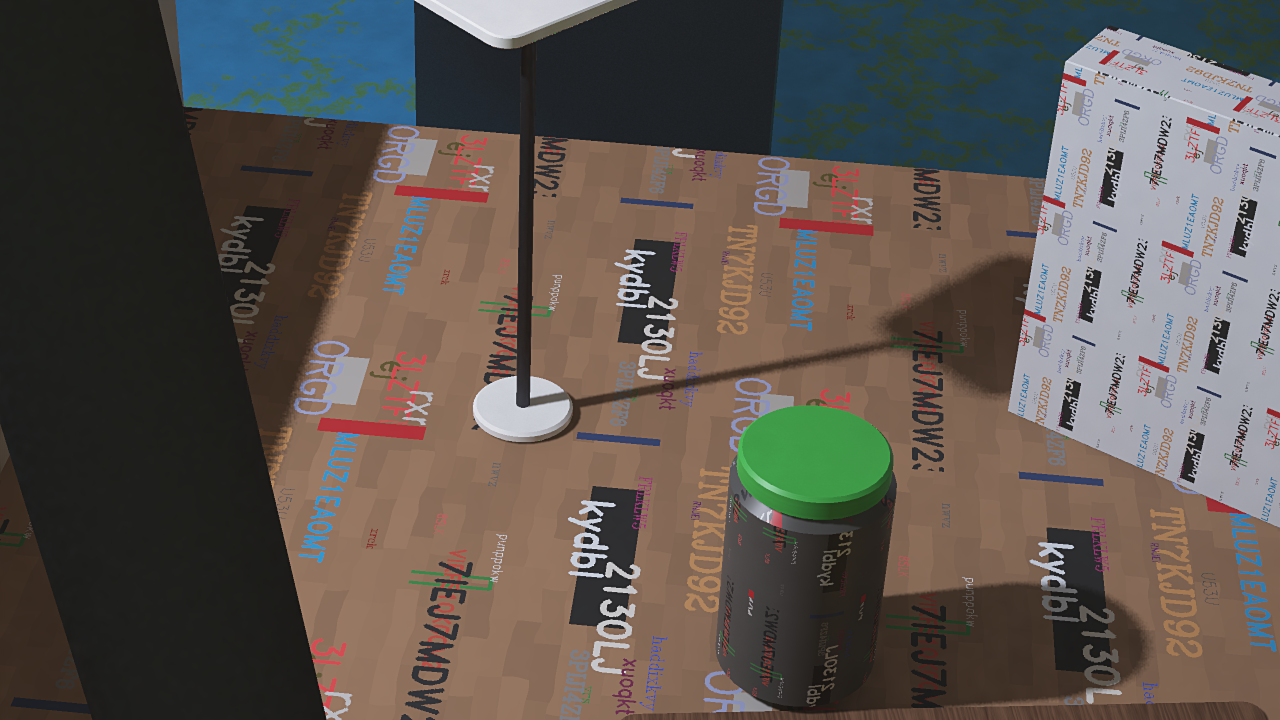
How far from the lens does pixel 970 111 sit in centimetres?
318.5

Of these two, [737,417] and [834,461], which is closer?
[834,461]

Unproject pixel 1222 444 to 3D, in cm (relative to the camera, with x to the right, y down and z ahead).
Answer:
(35.0, 5.1, 146.6)

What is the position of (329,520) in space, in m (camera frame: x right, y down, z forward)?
(-0.183, 0.095, 1.441)

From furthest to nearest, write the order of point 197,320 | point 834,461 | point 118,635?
point 834,461
point 118,635
point 197,320

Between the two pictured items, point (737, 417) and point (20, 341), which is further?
point (737, 417)

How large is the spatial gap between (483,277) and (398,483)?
0.226 metres

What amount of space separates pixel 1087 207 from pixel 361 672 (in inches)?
19.83

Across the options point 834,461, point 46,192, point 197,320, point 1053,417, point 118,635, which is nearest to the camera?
point 46,192

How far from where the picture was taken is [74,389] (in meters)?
0.729

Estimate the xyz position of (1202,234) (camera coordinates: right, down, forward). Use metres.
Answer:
(0.324, -0.072, 1.404)

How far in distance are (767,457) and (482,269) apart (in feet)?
1.460

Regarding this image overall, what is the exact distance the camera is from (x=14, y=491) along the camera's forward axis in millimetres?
1450

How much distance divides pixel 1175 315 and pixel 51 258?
2.904 ft

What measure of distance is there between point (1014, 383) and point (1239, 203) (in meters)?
0.216

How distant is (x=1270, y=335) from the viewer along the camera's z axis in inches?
55.47

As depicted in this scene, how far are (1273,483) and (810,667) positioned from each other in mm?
339

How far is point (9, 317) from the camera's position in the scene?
71.8cm

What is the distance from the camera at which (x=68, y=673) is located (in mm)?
1328

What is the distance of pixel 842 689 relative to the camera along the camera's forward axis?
1.321 m

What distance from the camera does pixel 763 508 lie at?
49.46 inches

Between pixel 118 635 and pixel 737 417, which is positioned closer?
pixel 118 635

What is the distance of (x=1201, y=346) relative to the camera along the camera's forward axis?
4.728 feet
